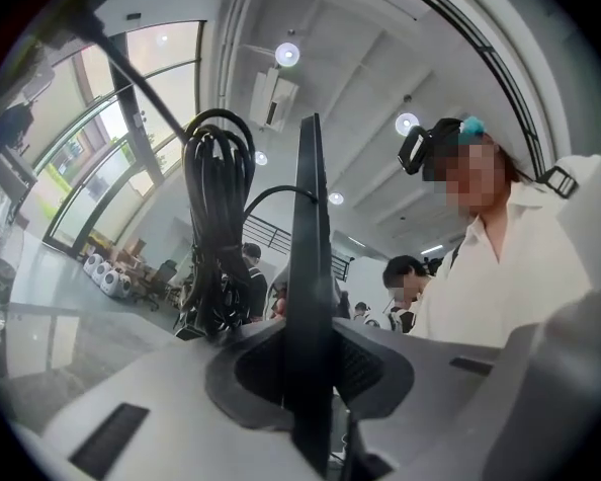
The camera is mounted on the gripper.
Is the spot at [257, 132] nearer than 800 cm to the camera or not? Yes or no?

yes

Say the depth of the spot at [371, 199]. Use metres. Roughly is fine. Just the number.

6.14

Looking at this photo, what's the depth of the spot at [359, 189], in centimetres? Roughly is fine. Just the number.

590

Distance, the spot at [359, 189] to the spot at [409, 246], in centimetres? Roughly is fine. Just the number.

478

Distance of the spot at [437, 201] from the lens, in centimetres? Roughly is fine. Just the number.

491

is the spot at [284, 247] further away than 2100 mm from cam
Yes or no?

yes

